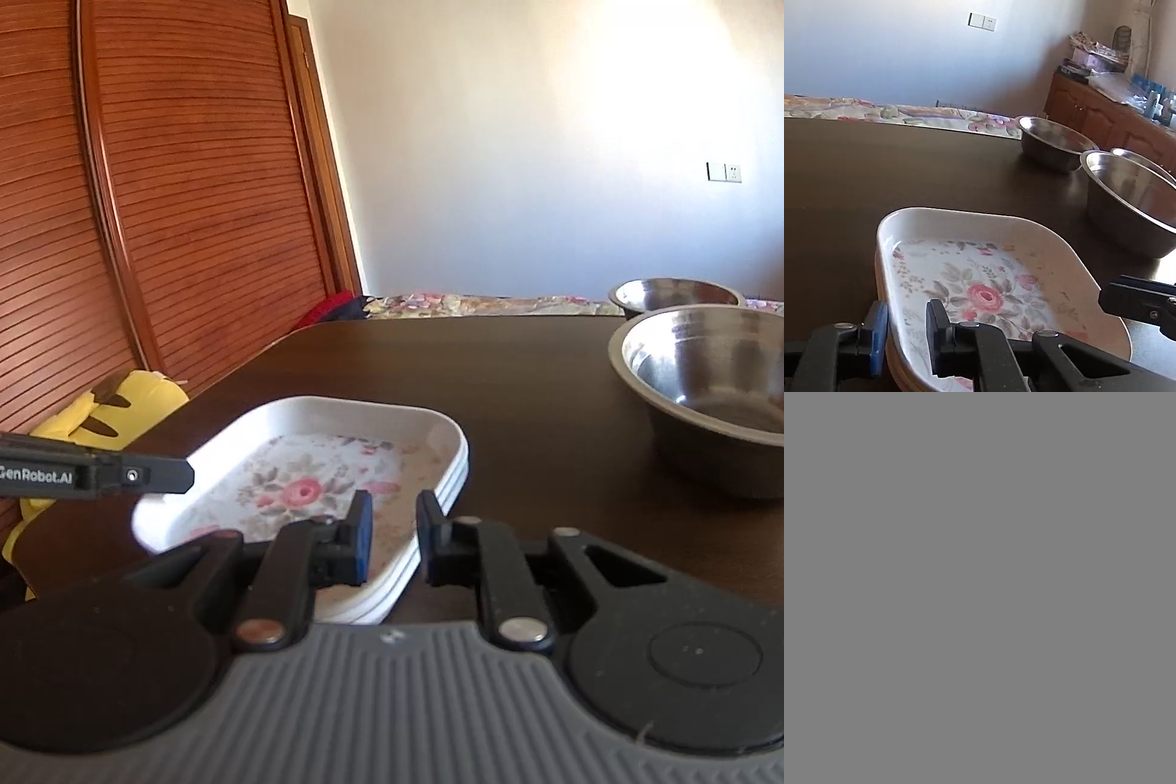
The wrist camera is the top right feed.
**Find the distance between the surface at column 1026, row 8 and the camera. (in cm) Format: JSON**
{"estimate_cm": 206.5}

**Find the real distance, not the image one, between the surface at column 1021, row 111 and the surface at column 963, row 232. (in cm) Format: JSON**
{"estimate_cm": 229.6}

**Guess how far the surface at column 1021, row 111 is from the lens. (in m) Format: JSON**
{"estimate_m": 2.435}

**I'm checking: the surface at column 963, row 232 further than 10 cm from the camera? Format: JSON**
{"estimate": true}

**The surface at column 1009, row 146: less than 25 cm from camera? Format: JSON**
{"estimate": false}

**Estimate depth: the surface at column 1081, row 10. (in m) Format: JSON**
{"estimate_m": 2.170}

